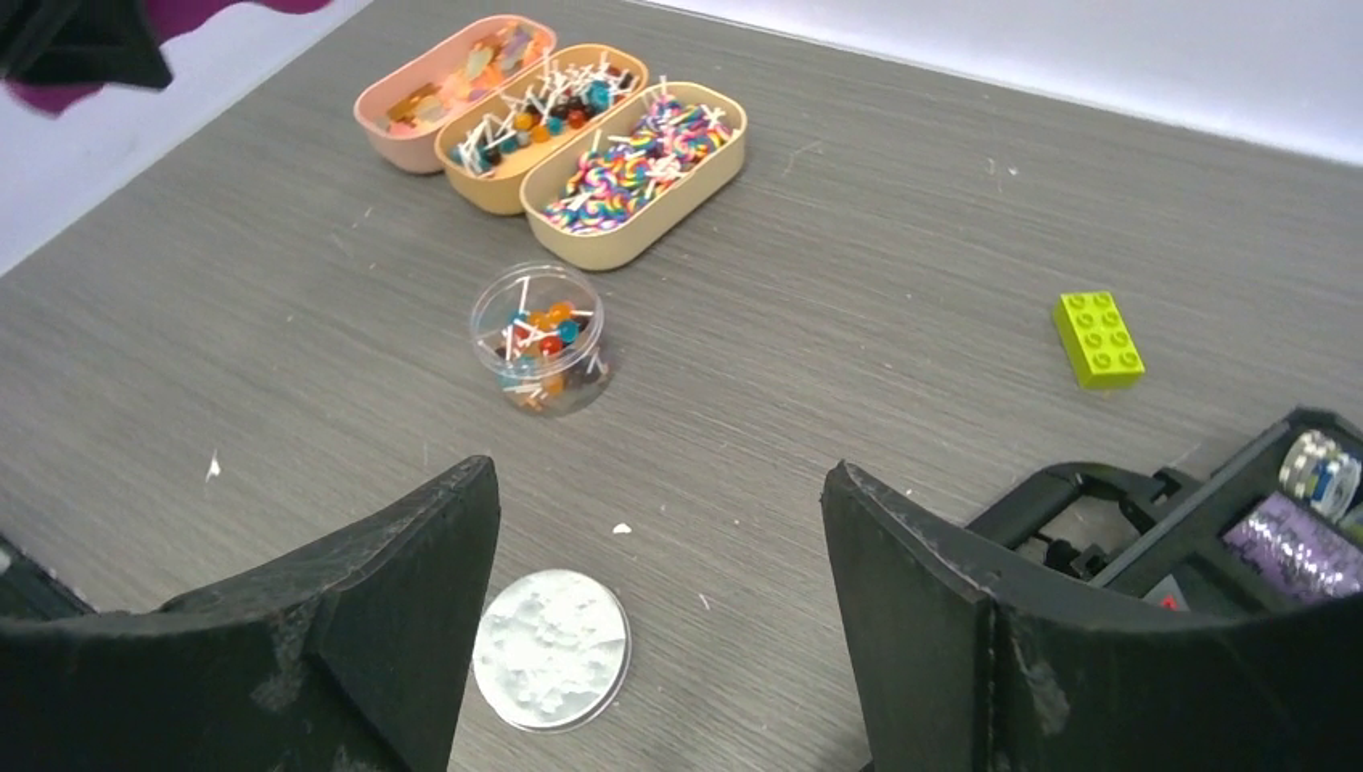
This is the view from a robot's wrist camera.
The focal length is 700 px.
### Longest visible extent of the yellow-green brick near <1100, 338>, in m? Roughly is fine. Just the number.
0.07

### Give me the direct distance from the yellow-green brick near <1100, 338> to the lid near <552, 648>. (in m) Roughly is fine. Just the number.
0.38

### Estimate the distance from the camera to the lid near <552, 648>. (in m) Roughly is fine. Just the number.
0.37

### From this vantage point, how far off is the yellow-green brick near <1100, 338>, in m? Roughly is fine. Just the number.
0.43

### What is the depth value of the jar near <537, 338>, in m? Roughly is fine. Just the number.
0.45

